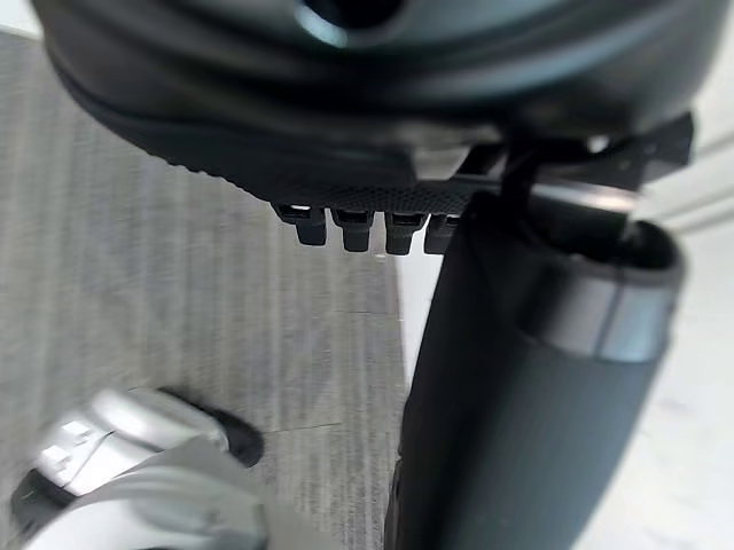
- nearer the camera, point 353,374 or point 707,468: point 707,468
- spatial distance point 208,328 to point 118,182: 277 mm
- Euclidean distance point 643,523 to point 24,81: 1025 mm
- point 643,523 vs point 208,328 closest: point 643,523
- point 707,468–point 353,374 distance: 503 mm
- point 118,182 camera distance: 560 mm
